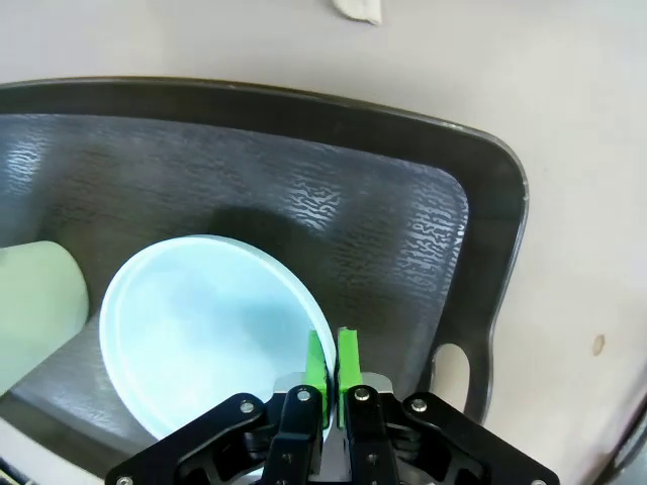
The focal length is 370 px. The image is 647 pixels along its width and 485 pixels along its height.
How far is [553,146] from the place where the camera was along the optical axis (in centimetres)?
16.1

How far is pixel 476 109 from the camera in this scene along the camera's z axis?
160 millimetres

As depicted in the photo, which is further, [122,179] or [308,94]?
[122,179]

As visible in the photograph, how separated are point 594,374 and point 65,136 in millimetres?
374

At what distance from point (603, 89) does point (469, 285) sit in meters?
0.14

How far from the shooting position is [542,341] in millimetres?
188

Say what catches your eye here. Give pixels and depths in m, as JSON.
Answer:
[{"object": "light blue bowl", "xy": [197, 323], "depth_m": 0.158}, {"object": "dark tray", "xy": [404, 223], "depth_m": 0.175}]

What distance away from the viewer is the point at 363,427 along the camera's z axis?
0.300 ft

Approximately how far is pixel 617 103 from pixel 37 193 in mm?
361

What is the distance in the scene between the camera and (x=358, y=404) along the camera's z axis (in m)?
0.10

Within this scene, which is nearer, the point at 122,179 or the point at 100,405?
the point at 122,179

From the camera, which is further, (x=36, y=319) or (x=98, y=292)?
(x=98, y=292)

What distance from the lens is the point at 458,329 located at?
17.5 centimetres

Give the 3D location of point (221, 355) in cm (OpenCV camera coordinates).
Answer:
(-4.8, 4.9, 16.3)

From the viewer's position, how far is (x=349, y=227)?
0.584 feet

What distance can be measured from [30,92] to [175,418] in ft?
0.68

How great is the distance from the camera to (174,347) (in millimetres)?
160

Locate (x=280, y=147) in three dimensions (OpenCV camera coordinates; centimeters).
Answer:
(-2.1, -4.9, 17.1)
